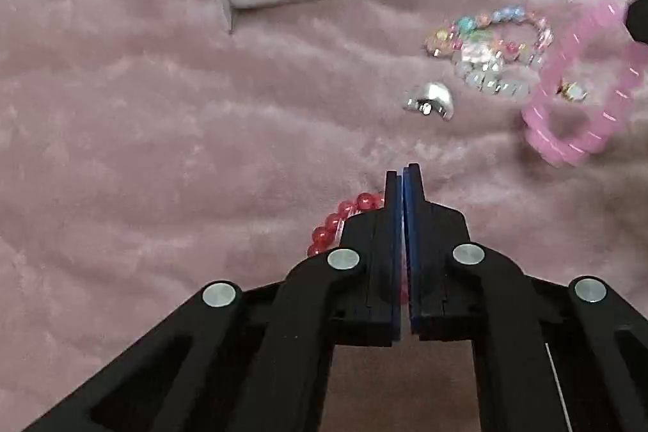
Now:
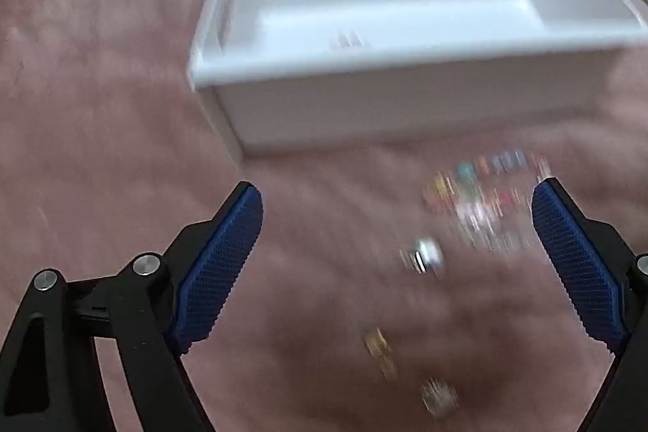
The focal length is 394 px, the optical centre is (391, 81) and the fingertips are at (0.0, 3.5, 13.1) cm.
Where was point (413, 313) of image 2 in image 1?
[424, 160]
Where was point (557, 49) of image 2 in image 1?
out of view
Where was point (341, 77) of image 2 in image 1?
out of view
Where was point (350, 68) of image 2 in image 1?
out of view
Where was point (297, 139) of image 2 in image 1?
out of view
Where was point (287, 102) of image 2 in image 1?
out of view
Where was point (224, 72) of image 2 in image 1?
out of view
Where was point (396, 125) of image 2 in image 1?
out of view
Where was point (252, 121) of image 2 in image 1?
out of view
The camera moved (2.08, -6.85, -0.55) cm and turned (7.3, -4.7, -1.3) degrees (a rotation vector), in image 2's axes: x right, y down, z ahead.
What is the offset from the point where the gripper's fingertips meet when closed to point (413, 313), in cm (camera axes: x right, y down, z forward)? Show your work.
Same point in image 1: (424, 160)
Lens distortion: too large to triangulate
Estimated depth ~ 20.4 cm
Right of the camera ~ 1.2 cm
Down from the camera ~ 13.7 cm
From the fingertips = (right, down, depth) - fingertips = (1.2, 13.7, 20.4) - (0.0, 3.5, 13.1) = (1.2, 10.2, 7.3) cm
If I closed now, would that point be between the fingertips? no
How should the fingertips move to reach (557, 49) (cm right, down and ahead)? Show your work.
Same point in image 1: out of view, so can't triangulate
Estimated depth ~ 21.4 cm
Right of the camera ~ 9.6 cm
Down from the camera ~ -1.9 cm
From the fingertips = (right, down, depth) - fingertips = (9.6, -1.9, 21.4) - (0.0, 3.5, 13.1) = (9.6, -5.4, 8.3) cm
If I closed now, would that point be between the fingertips? no
